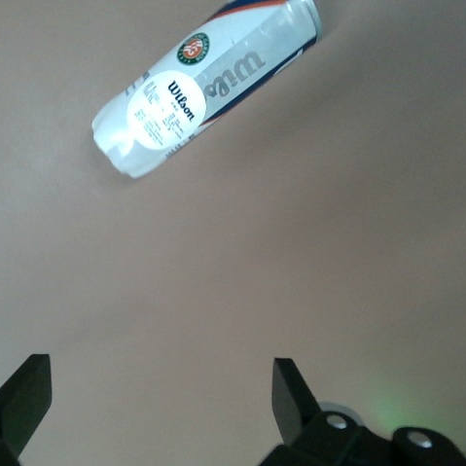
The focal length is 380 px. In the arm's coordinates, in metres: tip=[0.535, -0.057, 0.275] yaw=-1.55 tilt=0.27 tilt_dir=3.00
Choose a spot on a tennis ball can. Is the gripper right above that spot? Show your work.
Tennis ball can: pixel (207, 87)
Where the gripper would land: (187, 205)
Offset right in the picture ≈ 0.022 m
Offset up in the picture ≈ 0.123 m
Picture right, in the arm's axes = (cos(yaw), sin(yaw)) = (cos(-1.55), sin(-1.55)) = (0.021, -1.000)
Picture up, in the arm's axes = (-sin(yaw), cos(yaw)) = (1.000, 0.021)
Move = offset right × picture right + offset up × picture up = 0.022 × (0.021, -1.000) + 0.123 × (1.000, 0.021) = (0.123, -0.019) m
Target = tip + move = (0.535, -0.057) + (0.123, -0.019) = (0.658, -0.076) m
Distance to move = √(0.123² + (-0.019)²) = 0.124 m
Lined up (within 0.02 m)? 0.124 ≥ 0.02, so no
